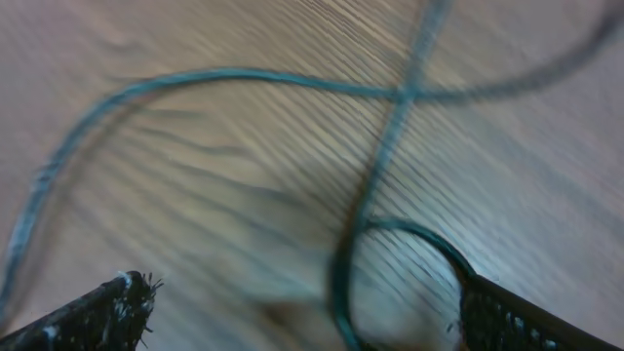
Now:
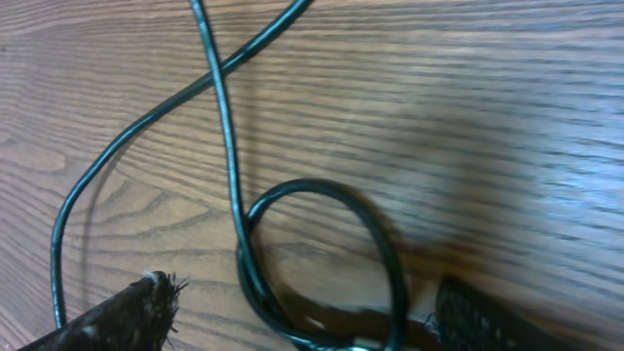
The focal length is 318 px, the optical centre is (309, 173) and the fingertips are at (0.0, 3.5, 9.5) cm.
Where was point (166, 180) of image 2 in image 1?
[249, 140]
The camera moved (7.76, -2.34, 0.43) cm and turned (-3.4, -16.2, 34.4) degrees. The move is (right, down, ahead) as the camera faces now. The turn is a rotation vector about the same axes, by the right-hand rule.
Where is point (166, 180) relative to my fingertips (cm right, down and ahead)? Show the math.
Match in image 1: (249, 140)
Lens distortion: small
Corrected for the turn = (249, 140) rotated by (3.4, 16.2, -34.4) degrees = (321, 136)
Shift in x = 321 - 166 = 155 px
Pixels from centre = 321 - 309 = 12 px
Depth = (focal length × move right - pixels from centre × move ahead) / shift = (318 × 7.76 - 12 × 0.43) / 155 = (2467.68 - 5.16) / 155 = 2462.52 / 155 = 15.9 cm
Right of the camera = (x - centre x) × depth / focal length = (166 - 309) × 15.9 / 318 = -7.2 cm
Down from the camera = (y - centre y) × depth / focal length = (180 - 173) × 15.9 / 318 = 0.3 cm
From the fingertips = (right, down, depth) - fingertips = (-7.2, 0.3, 15.9) - (0.0, 3.5, 9.5) = (-7.2, -3.2, 6.4) cm
Between the fingers? no
